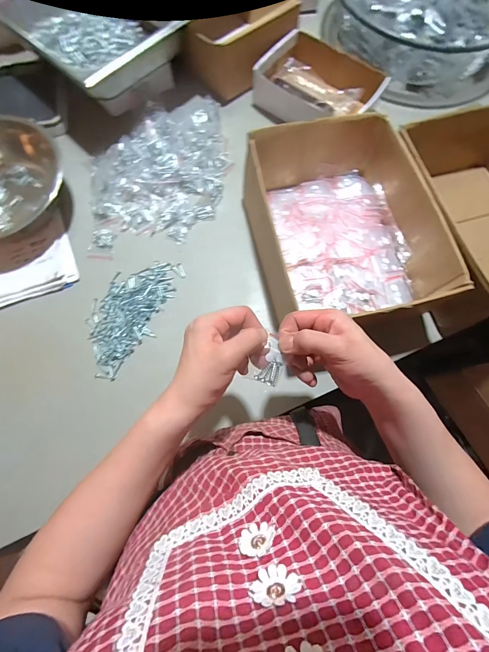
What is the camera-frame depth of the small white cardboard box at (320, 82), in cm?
63.6
